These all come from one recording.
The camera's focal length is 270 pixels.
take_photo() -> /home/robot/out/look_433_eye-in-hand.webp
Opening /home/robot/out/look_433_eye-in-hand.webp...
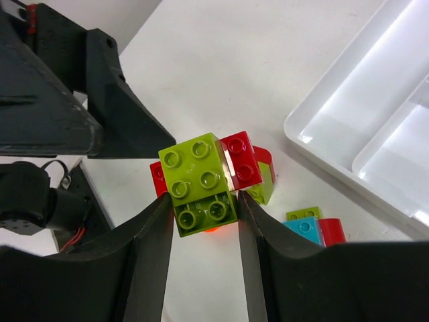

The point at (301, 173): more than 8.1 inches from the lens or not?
yes
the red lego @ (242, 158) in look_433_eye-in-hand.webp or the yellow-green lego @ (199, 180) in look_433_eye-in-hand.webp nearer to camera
Going with the yellow-green lego.
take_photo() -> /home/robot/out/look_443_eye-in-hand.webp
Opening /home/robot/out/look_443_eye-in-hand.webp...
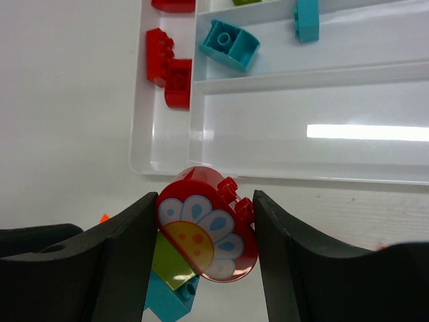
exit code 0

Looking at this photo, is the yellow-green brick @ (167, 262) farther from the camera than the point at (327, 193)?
no
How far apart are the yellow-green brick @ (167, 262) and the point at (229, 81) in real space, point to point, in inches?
It's about 8.1 inches.
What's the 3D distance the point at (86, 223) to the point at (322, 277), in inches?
15.7 inches or so.
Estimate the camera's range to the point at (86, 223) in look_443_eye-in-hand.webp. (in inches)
It's roughly 15.1 inches from the lens.
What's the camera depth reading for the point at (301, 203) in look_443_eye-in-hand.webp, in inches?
Roughly 11.0 inches.
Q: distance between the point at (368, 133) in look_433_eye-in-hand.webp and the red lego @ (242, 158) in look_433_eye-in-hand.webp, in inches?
roughly 7.0 inches
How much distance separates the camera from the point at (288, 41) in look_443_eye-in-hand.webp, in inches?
Its depth is about 11.5 inches.
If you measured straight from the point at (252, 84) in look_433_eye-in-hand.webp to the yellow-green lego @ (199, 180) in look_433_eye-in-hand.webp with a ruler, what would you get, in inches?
Close to 10.4 inches.
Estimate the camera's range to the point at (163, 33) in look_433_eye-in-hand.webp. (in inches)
That's 20.2 inches.
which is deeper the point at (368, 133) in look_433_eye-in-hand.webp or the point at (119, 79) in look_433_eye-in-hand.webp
My answer is the point at (368, 133) in look_433_eye-in-hand.webp.
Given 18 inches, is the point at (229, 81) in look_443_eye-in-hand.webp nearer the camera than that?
yes
